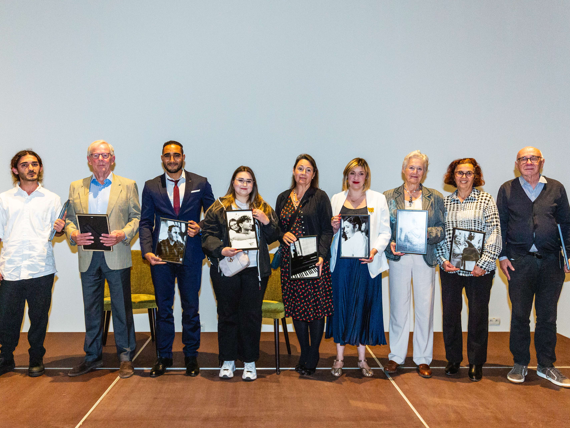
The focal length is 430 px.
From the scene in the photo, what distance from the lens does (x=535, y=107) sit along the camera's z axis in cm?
518

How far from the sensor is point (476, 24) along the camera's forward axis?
201 inches

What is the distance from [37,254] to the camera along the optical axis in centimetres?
360

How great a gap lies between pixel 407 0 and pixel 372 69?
0.90m

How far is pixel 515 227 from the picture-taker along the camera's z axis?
3.64m

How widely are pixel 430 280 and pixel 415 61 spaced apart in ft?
8.99

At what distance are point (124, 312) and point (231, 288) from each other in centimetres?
101

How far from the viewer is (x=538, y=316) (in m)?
3.68

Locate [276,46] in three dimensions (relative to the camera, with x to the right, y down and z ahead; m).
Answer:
(-0.10, -1.93, 4.99)

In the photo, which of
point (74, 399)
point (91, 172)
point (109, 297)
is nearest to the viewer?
point (74, 399)

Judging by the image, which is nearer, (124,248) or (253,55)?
(124,248)

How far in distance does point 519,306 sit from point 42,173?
13.9 feet

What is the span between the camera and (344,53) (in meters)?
5.04

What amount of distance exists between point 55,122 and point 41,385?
2.96 metres

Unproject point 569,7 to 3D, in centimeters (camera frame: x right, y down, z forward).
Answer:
(333, -242, 514)

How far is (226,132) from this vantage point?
5.00 meters

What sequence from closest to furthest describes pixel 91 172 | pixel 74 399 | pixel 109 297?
pixel 74 399, pixel 109 297, pixel 91 172

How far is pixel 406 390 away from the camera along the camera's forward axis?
3398 mm

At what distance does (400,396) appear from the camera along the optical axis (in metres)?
3.30

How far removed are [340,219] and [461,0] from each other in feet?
11.0

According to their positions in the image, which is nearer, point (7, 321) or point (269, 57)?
point (7, 321)

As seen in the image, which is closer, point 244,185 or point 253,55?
point 244,185

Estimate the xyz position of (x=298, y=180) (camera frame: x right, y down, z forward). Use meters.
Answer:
(0.11, -0.28, 3.59)
